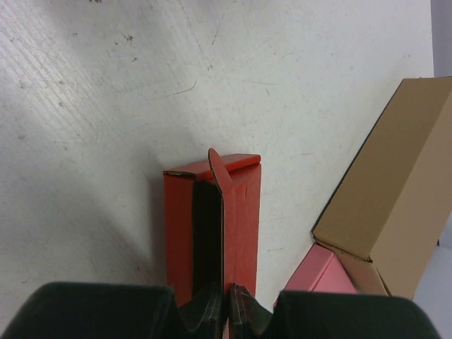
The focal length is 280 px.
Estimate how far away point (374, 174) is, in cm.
28.5
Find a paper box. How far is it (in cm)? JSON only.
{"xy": [382, 222], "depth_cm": 25.4}
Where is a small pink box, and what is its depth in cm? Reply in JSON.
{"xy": [320, 273], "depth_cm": 27.9}
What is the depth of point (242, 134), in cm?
22.3
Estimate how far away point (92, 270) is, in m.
0.167
